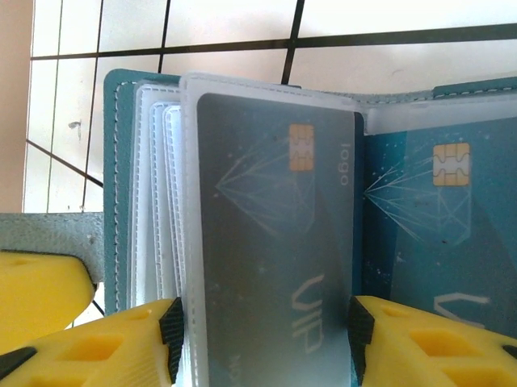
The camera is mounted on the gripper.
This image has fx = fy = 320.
Sideways distance, fingertips to the card holder at (121,185), in centimeters? Return JSON. Count right as positive.
=> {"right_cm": -3.9}
Which way, and how far, should the hand shift sideways to be centered on the grey-blue credit card at (275,234), in centimeters? Return JSON. Count right as positive.
=> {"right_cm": 0.2}
Where is the card holder at (121,185) vertically relative to where my hand is pointing, in the wrist camera image, in centimeters? Return JSON. Positive means down.
=> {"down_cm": -3.6}
On the wrist camera, does the arm need to shift up or down to be pointed dead at the grey-blue credit card at (275,234)? Return JSON.
=> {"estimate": "up"}
